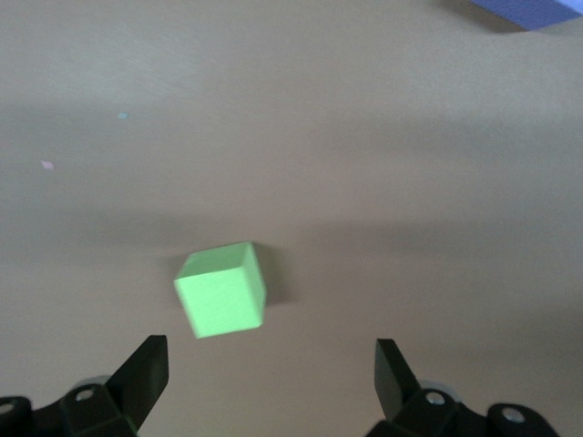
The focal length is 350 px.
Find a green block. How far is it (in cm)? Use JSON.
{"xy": [219, 286], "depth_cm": 30.1}
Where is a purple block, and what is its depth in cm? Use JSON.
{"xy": [531, 14], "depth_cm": 25.9}
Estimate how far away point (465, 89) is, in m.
0.302
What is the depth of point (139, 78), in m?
0.302
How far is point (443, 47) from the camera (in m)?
0.291
